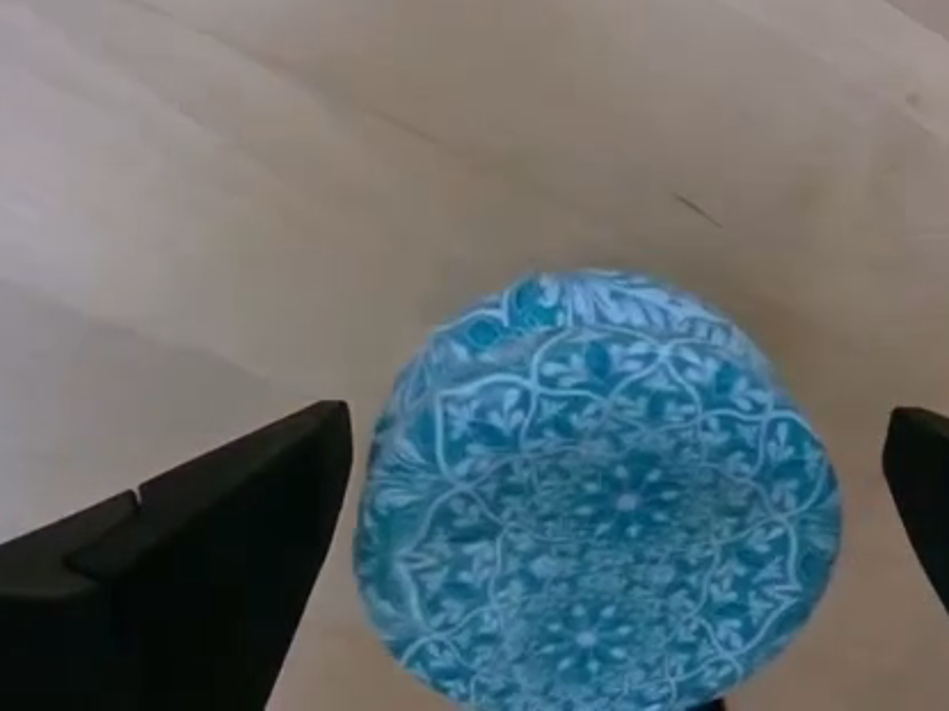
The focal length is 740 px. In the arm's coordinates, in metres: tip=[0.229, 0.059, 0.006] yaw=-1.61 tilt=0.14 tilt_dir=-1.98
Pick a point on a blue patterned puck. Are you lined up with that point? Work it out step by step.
Blue patterned puck: pixel (595, 494)
Spot straight below the gripper: (614, 436)
Error right in the image ~ -0.007 m
Error up in the image ~ 0.006 m, after correcting for the viewing angle (in raw pixels, the point is below the landing spot)
Image right, in the arm's axes = (cos(yaw), sin(yaw)) = (cos(-1.61), sin(-1.61)) = (-0.039, -0.999)
Image up, in the arm's axes = (-sin(yaw), cos(yaw)) = (0.999, -0.039)
Move = error right * image right + error up * image up = -0.007 * (-0.039, -0.999) + 0.006 * (0.999, -0.039) = (0.006, 0.007) m
Target = tip + move = (0.229, 0.059) + (0.006, 0.007) = (0.235, 0.066) m
Length of the move = sqrt(0.006**2 + 0.007**2) = 0.009 m
Lined up (within 0.02 m)? 0.009 < 0.02, so yes
